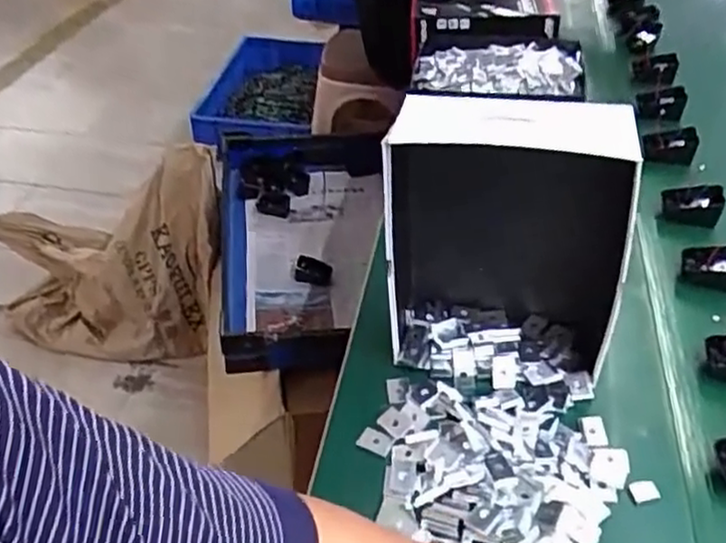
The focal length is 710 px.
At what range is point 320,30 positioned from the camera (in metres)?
2.294

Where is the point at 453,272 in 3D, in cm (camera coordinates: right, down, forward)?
(8.9, 0.1, 69.7)

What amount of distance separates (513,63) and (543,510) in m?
0.633

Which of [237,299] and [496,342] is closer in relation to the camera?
[496,342]

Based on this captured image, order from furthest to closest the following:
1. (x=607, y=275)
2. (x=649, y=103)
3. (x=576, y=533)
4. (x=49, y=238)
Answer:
(x=49, y=238) > (x=649, y=103) > (x=607, y=275) > (x=576, y=533)

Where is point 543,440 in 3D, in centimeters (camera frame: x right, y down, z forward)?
(15.0, 14.0, 59.0)

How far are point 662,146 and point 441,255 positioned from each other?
0.429 meters

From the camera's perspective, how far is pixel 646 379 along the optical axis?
0.650 m

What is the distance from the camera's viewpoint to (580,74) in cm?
97.3

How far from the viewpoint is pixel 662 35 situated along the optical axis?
1216 millimetres

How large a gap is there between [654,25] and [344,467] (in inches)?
39.57

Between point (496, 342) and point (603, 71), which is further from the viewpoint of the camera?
point (603, 71)

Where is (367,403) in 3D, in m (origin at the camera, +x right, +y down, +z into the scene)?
(0.004, 0.118, 0.644)

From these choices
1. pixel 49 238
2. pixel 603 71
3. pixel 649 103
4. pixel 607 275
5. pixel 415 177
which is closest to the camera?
pixel 415 177

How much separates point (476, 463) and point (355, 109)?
139.3cm

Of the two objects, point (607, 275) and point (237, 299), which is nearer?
point (607, 275)

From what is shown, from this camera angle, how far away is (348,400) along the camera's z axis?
2.116ft

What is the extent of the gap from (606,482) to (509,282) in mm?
209

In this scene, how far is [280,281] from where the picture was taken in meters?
1.314

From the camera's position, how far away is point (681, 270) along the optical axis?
0.765 meters

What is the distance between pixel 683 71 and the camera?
1.335 metres

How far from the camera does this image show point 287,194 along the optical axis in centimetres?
148.3

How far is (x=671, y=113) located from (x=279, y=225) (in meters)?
0.747
